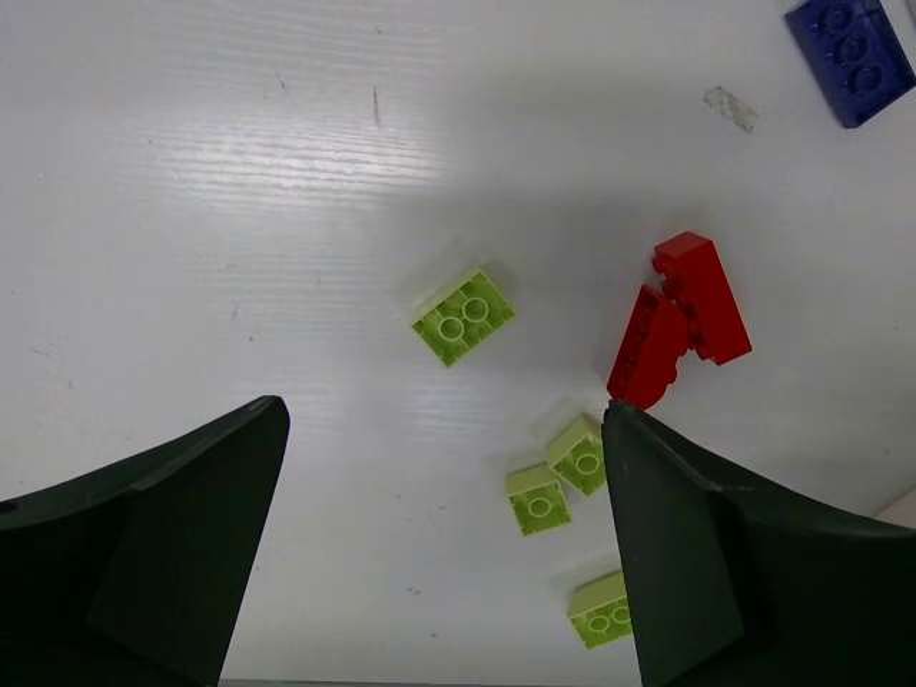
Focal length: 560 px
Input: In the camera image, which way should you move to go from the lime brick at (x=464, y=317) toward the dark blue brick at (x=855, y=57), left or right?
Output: Right
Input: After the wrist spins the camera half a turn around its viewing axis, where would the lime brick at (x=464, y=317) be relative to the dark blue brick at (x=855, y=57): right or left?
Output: Right
